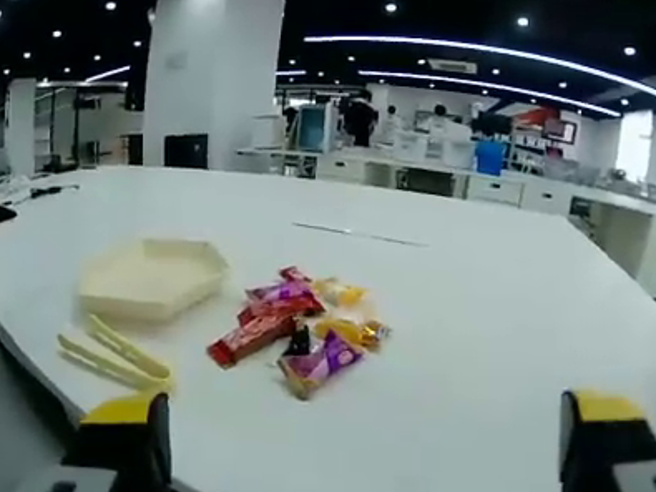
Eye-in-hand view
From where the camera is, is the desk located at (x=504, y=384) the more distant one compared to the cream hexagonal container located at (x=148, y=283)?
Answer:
no
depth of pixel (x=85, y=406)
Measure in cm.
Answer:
From where the picture was taken, pixel (x=85, y=406) is about 21.1 cm away.
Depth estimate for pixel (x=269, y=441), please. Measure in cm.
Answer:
By my estimate, pixel (x=269, y=441) is 21.6 cm from the camera.
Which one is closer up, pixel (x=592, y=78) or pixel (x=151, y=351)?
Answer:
Of pixel (x=592, y=78) and pixel (x=151, y=351), the shallower in depth is pixel (x=151, y=351).
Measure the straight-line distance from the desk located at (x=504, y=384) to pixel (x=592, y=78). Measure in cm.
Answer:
Going straight from the desk located at (x=504, y=384) to pixel (x=592, y=78) covers 624.3 cm.
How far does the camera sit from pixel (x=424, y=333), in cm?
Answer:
The camera sees pixel (x=424, y=333) at a depth of 36.0 cm.
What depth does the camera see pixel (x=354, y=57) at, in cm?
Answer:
Along the camera's viewing axis, pixel (x=354, y=57) is 523.4 cm out.
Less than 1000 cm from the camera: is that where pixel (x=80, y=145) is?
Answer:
yes
